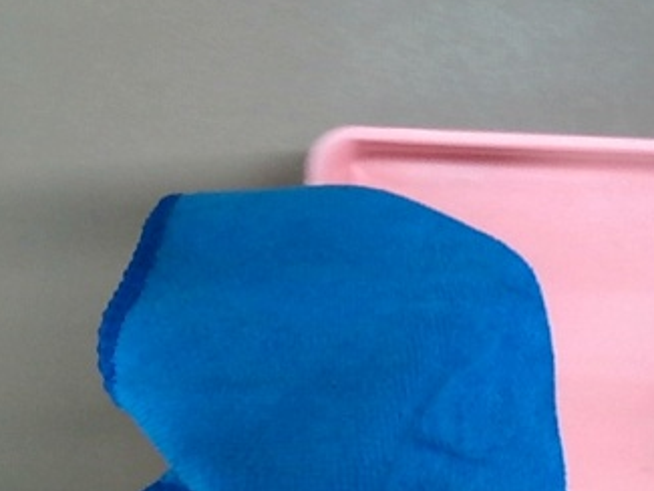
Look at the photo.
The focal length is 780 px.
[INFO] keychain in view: No
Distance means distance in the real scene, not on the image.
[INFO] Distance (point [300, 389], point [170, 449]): 26 mm
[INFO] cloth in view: Yes
